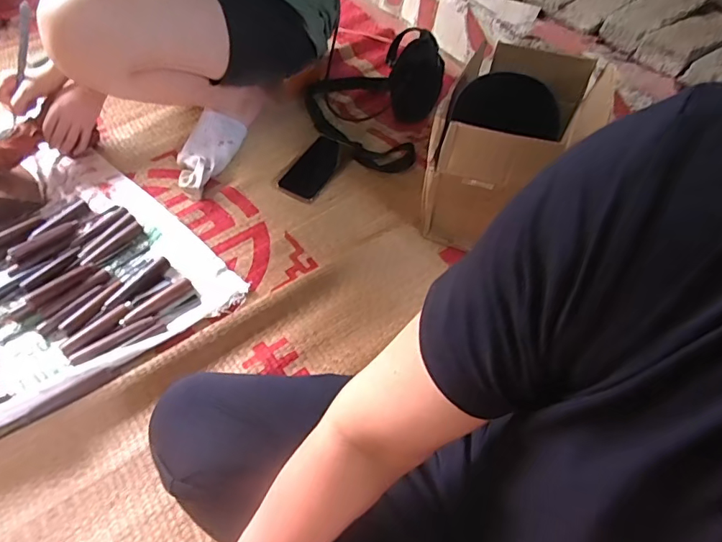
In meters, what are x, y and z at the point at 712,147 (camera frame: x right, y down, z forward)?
(0.113, -0.040, 0.170)

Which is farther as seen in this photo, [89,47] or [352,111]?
[352,111]

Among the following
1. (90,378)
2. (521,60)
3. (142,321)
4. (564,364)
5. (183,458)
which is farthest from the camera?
(521,60)

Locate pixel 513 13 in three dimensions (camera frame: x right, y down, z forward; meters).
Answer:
(0.293, -0.506, 0.968)

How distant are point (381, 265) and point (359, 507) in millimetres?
429

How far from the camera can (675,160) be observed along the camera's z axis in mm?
173

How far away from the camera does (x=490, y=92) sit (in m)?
0.65

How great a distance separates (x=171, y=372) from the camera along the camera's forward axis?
23.98 inches

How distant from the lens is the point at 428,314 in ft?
0.95

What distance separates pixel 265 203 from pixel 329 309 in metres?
0.24

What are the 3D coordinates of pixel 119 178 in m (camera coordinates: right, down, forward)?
(-0.435, -0.166, 0.806)

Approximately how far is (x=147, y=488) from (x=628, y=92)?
0.93m

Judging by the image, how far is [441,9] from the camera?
1063mm

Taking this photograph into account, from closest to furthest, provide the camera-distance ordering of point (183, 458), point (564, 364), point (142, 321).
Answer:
point (564, 364) → point (183, 458) → point (142, 321)

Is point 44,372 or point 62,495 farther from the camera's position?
point 44,372

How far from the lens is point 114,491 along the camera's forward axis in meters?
0.54

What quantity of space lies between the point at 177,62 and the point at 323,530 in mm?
578

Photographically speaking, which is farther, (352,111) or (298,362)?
(352,111)

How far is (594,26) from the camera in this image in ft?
3.06

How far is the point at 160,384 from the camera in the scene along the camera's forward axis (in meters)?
0.60

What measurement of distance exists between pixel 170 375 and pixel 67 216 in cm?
34.0

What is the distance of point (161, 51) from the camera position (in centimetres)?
58.3

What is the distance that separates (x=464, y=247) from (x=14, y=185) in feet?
2.46
